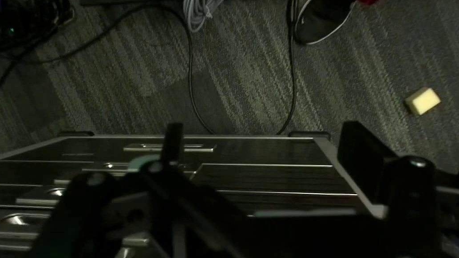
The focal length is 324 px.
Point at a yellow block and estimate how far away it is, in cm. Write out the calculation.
Pixel: (424, 101)
Edge pixels: (416, 92), (428, 110)
Apparent size = √((428 - 416)² + (110 - 92)²) = 22 px
Actual size ≈ 6.0 cm
Depth = focal length · actual size / apparent size = 324 · 6.0 / 22 = 88.4 cm
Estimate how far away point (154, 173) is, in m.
0.112
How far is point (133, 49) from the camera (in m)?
1.039
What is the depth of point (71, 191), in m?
0.105
